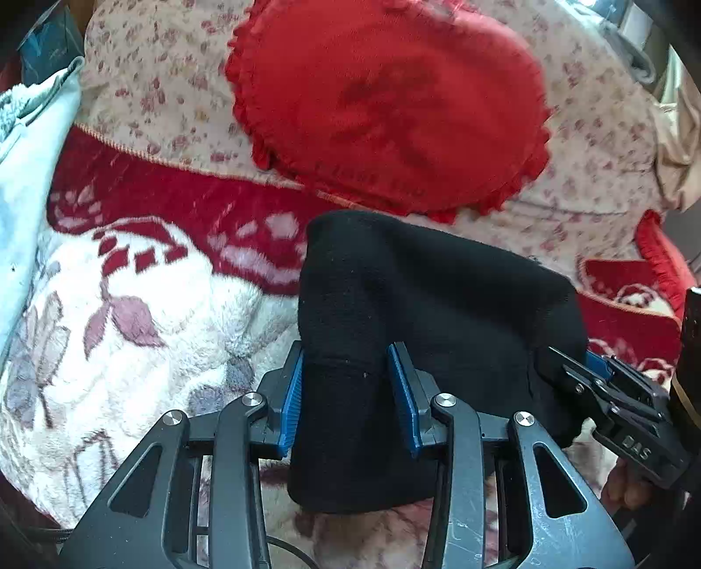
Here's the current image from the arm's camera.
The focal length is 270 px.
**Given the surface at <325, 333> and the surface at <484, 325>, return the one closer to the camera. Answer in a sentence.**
Looking at the surface at <325, 333> and the surface at <484, 325>, what sits nearer the lens is the surface at <325, 333>.

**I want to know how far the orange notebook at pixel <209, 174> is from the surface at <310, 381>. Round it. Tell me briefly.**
There isn't an orange notebook in this view.

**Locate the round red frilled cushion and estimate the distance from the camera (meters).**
<390, 105>, 0.23 m

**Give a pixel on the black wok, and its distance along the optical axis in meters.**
I can't answer that: there isn't a black wok in the photo.

